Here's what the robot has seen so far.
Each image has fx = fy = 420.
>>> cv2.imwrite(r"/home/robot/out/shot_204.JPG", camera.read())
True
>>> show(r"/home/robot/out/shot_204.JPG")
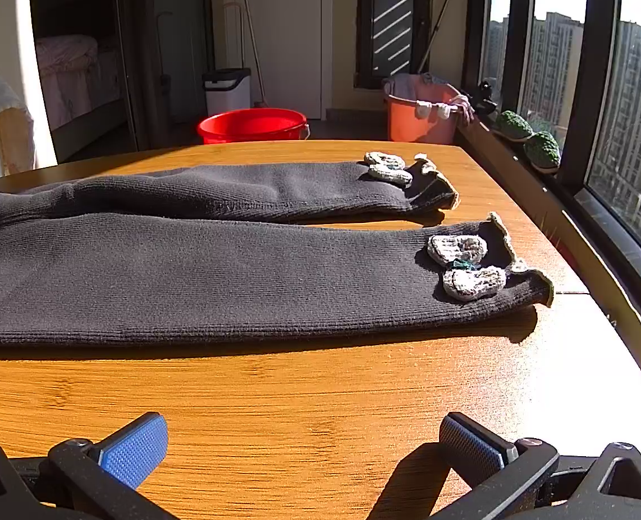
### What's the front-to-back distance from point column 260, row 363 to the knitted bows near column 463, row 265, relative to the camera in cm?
Roughly 4.7 cm.

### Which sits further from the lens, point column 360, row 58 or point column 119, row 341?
Point column 360, row 58.

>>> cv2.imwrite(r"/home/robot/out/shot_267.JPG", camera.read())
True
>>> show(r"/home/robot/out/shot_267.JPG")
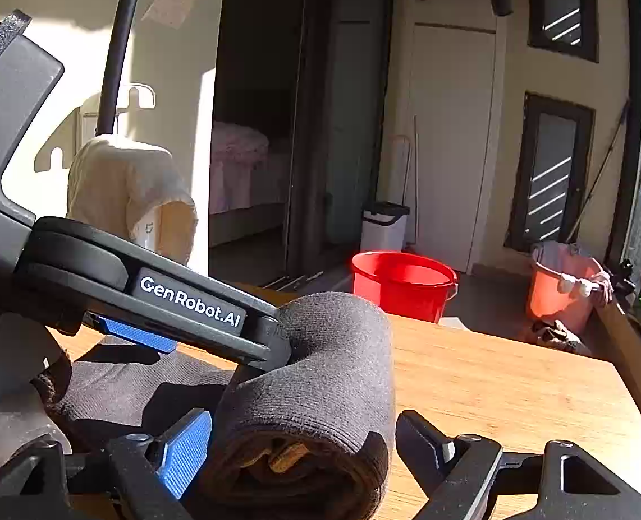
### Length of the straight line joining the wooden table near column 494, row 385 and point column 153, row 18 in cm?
Roughly 59.5 cm.

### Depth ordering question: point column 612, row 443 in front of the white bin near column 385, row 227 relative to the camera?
Yes.

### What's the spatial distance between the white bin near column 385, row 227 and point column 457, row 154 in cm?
Roughly 75.8 cm.

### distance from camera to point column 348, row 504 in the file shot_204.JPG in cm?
Roughly 12.6 cm.

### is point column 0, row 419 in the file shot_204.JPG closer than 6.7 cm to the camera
No.

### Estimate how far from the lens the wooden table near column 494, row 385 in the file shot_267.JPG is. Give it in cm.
Roughly 32.3 cm.

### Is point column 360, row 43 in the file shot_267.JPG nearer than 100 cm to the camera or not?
No.

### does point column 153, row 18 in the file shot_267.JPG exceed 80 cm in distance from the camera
No.

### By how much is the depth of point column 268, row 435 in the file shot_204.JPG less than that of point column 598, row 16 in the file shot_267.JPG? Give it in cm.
165.5 cm.

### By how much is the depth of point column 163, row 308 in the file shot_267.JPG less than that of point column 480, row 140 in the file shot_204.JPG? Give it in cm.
169.2 cm.

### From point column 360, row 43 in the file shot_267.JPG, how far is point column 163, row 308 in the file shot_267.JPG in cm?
Roughly 240.3 cm.

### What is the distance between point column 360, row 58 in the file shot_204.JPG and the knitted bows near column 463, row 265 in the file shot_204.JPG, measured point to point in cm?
Roughly 246.6 cm.

